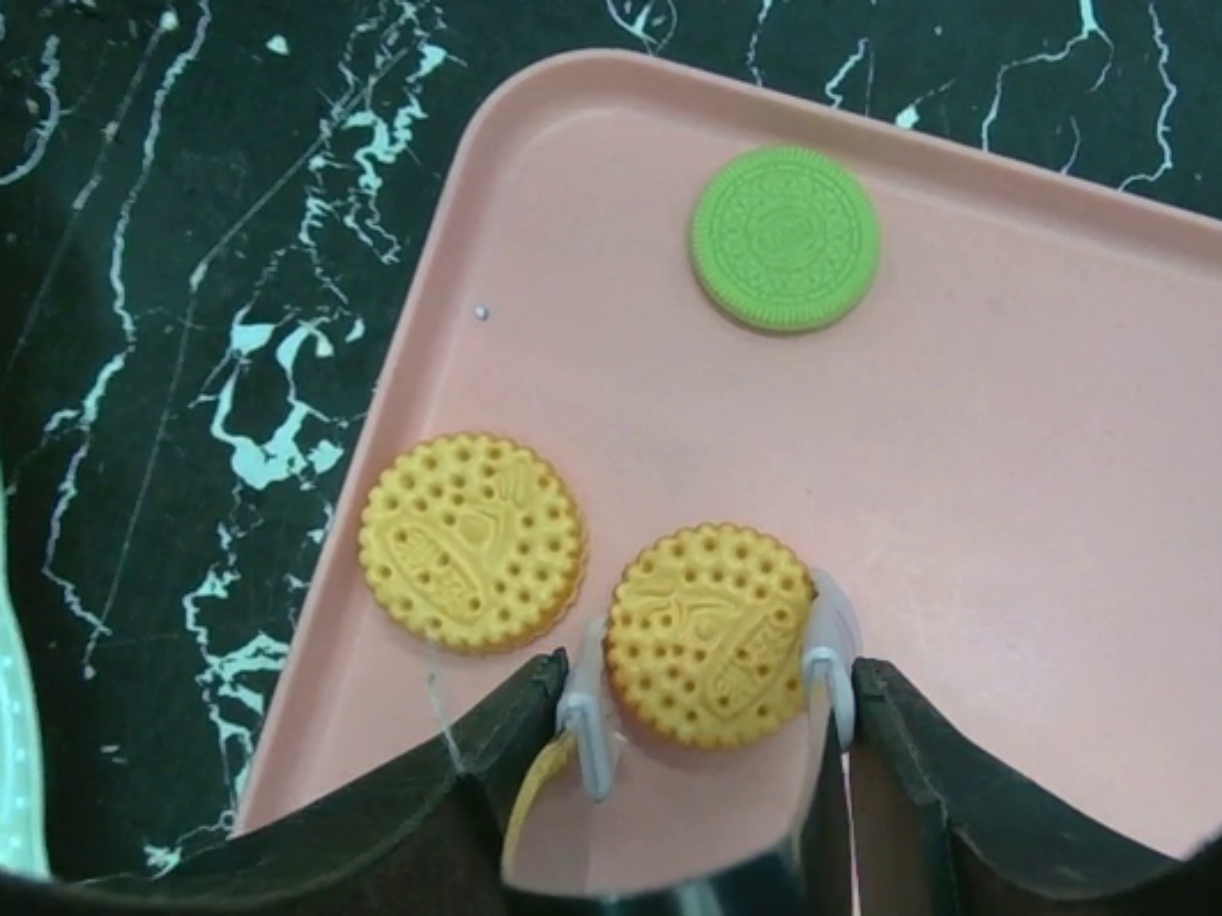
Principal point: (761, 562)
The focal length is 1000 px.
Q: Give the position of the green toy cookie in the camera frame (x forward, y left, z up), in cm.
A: (23.3, -0.5, 8.0)
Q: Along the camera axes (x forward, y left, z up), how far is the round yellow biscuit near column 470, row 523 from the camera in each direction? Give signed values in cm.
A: (21.6, 6.3, 0.8)
